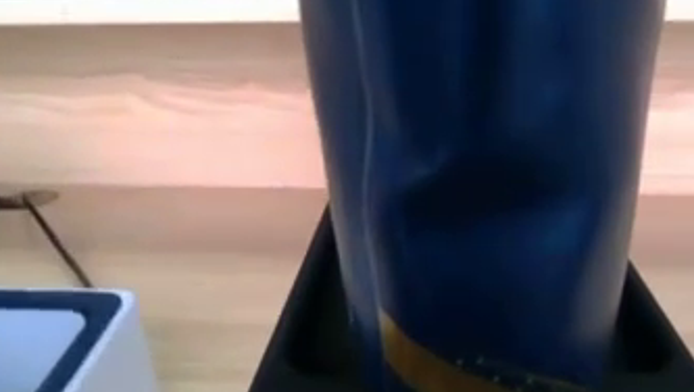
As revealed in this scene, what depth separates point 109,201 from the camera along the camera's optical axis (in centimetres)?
59.2

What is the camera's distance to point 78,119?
61.4 cm

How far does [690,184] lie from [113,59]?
1.575 feet

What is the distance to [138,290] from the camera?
44.7 cm

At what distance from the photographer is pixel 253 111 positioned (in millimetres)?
574

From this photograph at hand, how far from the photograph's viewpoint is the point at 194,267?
468 millimetres

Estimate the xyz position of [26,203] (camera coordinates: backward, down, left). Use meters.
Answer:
(-0.596, 0.006, 0.270)

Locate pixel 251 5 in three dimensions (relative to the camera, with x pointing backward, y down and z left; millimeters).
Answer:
(-450, -125, 62)

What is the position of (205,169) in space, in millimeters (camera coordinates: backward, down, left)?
(-607, -23, 123)

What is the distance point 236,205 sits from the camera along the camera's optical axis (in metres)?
0.562

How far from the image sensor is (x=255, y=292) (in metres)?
0.432

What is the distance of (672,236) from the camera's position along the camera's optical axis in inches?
17.85

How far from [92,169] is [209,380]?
1.116 feet

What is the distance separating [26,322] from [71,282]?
17.3 centimetres

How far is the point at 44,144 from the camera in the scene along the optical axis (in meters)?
0.630

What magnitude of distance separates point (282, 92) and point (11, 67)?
0.788 feet

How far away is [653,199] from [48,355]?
0.436 meters
